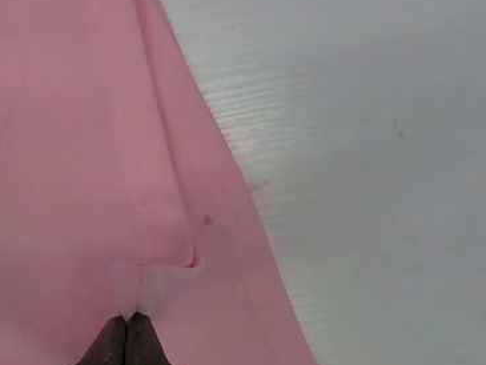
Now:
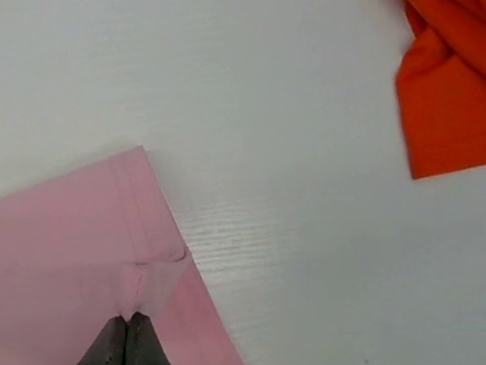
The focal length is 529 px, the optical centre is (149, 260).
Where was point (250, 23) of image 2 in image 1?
out of view
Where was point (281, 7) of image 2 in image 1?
out of view
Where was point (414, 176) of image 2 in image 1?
out of view
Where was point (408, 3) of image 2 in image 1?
out of view
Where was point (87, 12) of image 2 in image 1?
out of view
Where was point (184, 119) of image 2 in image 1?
out of view
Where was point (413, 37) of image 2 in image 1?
out of view
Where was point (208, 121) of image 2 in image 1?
out of view
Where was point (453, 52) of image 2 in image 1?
out of view
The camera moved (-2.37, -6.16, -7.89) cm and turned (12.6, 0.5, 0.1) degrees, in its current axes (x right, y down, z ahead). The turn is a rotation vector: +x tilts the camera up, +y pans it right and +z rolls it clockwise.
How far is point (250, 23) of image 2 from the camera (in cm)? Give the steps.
In image 1: out of view, so can't triangulate
Estimated depth ≈ 28.8 cm
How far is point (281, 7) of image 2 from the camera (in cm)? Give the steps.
In image 1: out of view, so can't triangulate
Estimated depth ≈ 29.0 cm
